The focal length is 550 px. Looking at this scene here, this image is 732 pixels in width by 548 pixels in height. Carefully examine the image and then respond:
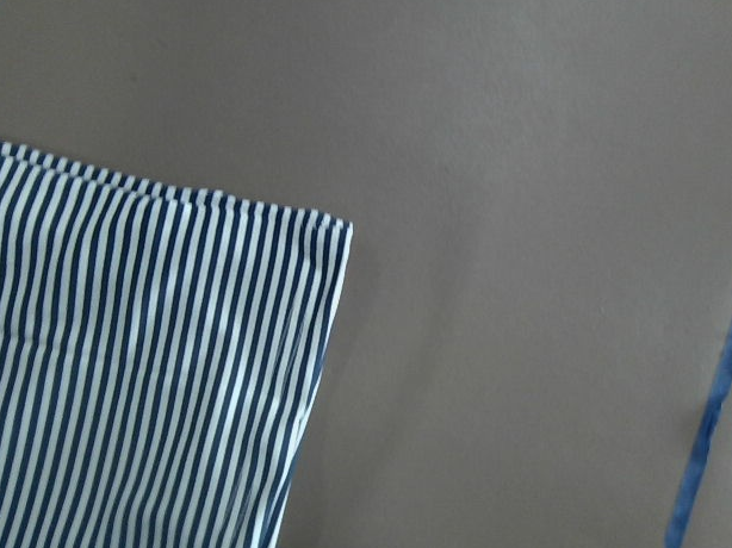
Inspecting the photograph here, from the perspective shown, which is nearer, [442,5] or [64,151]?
[64,151]

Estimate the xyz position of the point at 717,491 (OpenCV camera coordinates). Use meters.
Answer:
(0.180, 0.111, 0.281)

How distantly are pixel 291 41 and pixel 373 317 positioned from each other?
13.7cm

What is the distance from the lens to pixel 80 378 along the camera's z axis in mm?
239

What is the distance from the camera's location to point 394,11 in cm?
26.8

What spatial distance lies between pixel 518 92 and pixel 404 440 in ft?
0.591

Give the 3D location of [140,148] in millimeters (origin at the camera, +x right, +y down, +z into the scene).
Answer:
(-103, -57, 250)

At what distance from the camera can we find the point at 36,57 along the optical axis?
0.246 m

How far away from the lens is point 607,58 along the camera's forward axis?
283mm

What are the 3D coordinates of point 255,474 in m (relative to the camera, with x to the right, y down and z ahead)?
(-0.048, 0.087, 0.241)

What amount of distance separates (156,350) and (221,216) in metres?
0.065

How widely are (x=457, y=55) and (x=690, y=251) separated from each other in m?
0.158

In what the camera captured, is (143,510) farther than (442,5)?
No

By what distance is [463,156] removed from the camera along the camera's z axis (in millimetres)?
270

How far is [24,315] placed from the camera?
0.780 feet

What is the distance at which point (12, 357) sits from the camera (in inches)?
9.35

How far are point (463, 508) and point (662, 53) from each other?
0.254 metres

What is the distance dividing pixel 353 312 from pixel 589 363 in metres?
0.121

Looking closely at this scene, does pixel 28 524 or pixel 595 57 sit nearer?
pixel 28 524

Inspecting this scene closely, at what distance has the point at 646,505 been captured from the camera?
0.275m

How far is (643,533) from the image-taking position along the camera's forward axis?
0.901 feet
